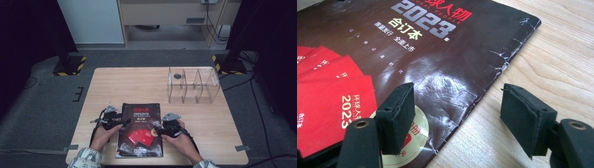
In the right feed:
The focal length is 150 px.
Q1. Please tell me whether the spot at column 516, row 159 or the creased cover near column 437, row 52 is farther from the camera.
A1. The creased cover near column 437, row 52.

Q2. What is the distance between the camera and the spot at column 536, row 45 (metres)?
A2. About 0.144 m.

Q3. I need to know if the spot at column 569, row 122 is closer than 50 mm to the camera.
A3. No.

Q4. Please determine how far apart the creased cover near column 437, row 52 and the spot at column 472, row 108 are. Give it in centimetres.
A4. About 6.1 cm.

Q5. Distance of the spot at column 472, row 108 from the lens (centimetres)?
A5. About 11.2 cm.

